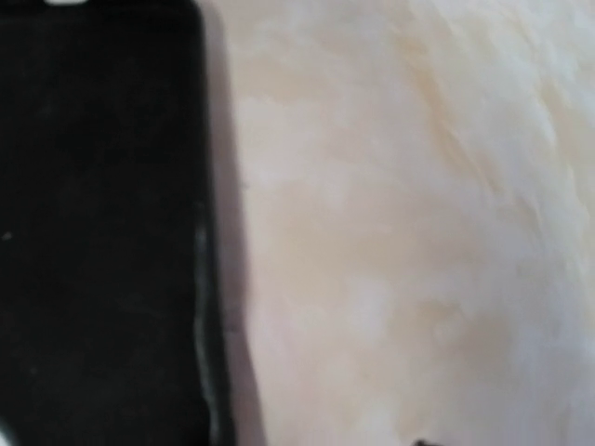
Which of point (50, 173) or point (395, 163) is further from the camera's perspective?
point (395, 163)

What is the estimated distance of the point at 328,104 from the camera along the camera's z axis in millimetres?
132

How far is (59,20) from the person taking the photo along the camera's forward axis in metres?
0.118

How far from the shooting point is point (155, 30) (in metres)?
0.124

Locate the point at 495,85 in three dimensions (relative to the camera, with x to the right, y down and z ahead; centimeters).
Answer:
(6.8, -4.6, 14.8)

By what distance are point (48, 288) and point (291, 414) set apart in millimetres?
65

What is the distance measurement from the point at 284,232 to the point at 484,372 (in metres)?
0.068

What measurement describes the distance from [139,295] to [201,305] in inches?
0.58

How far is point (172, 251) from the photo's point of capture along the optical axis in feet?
0.369

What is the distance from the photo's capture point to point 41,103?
0.112 m

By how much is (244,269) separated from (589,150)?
12.9 centimetres

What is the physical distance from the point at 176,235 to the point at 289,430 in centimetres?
5.5

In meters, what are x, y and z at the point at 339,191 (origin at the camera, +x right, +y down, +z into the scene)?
(0.013, -0.008, 0.127)

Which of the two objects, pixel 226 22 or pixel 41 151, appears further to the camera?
pixel 226 22

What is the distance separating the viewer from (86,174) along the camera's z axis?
0.112 m

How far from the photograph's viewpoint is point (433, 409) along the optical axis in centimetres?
11.8

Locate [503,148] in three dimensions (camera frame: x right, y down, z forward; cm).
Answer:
(6.7, -2.4, 14.3)

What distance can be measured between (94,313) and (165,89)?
6.0 centimetres

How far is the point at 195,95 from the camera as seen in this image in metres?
0.123

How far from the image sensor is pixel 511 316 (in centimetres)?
12.9

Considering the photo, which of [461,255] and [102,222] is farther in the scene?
[461,255]
